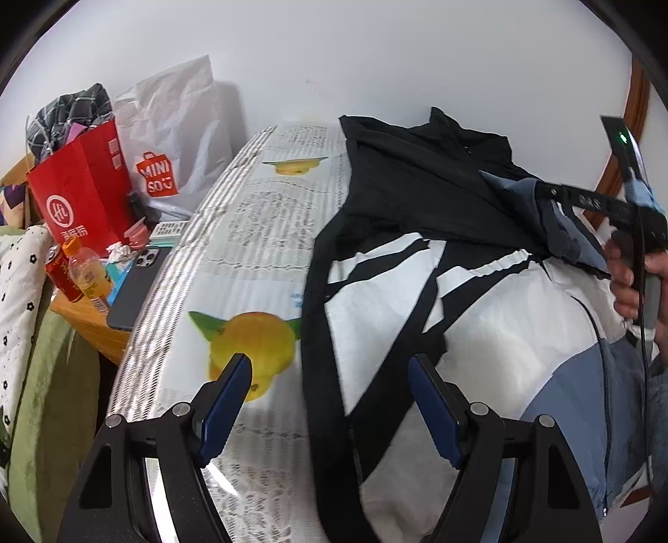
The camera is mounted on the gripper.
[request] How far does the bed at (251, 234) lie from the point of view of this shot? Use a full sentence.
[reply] The depth at the bed at (251, 234) is 21.0 cm.
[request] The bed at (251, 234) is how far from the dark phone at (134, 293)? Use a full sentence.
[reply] distance from the dark phone at (134, 293) to the bed at (251, 234) is roughly 21.4 cm
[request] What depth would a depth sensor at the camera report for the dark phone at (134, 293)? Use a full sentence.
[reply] Along the camera's viewing axis, the dark phone at (134, 293) is 27.4 cm out.
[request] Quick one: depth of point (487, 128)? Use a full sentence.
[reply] From the viewpoint of this photo, point (487, 128) is 38.7 cm away.
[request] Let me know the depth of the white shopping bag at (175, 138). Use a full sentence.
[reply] The range from the camera to the white shopping bag at (175, 138) is 32.3 cm.
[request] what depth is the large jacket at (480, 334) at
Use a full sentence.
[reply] In camera coordinates, the large jacket at (480, 334) has a depth of 17.2 cm.
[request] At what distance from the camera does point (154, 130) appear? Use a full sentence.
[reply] The distance from the camera to point (154, 130) is 29.2 cm.
